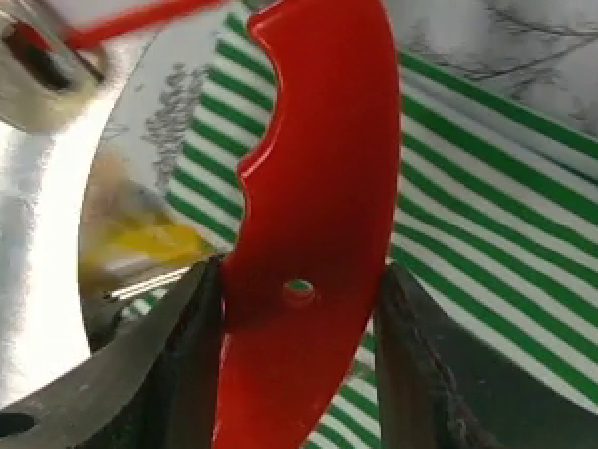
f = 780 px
Q: Check which of the point at (x=577, y=128) and the point at (x=301, y=382) is farther from the camera.
A: the point at (x=577, y=128)
Q: I'd like the distance from the camera to the point at (x=543, y=26).
A: 21.2 cm
Q: How far is the point at (x=485, y=130) beyond the point at (x=136, y=434) as seen from the camera?
A: 13.1 cm
Q: Tell me whether the point at (x=431, y=132) is closer to the camera than the point at (x=156, y=354). Return a boolean.
A: false
Q: Can you measure the point at (x=577, y=128) to the point at (x=431, y=132)?
A: 3.9 cm
